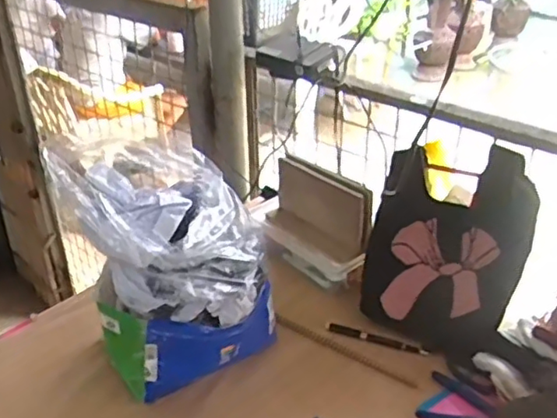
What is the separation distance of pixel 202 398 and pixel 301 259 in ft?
0.997

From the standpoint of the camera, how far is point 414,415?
80.7 cm

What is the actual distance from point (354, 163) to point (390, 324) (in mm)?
326

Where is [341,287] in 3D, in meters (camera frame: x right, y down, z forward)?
(0.106, 0.132, 1.037)

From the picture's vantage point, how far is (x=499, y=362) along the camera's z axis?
0.845 metres

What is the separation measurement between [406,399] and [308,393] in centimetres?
13.2

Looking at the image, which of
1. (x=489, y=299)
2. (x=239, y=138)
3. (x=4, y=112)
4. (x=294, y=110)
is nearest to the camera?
(x=489, y=299)

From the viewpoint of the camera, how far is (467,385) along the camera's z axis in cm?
85.7

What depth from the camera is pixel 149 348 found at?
0.787 metres

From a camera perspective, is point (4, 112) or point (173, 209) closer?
point (173, 209)

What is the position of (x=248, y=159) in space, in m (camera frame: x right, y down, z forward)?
(-0.064, -0.108, 1.320)

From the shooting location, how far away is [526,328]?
87.5 cm

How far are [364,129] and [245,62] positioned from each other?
0.940 ft

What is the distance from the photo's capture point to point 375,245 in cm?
98.0

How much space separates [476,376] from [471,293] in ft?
0.380

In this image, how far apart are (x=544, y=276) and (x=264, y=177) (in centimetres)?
58.3

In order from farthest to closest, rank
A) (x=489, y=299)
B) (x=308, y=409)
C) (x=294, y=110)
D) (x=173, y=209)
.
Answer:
(x=294, y=110), (x=489, y=299), (x=308, y=409), (x=173, y=209)

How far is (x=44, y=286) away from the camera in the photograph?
8.321 feet

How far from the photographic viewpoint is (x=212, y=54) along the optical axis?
3.774ft

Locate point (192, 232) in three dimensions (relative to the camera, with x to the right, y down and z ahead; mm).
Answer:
(-96, 26, 677)

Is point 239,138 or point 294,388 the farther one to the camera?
point 239,138

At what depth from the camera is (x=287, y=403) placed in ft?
2.737

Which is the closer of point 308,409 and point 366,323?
point 308,409
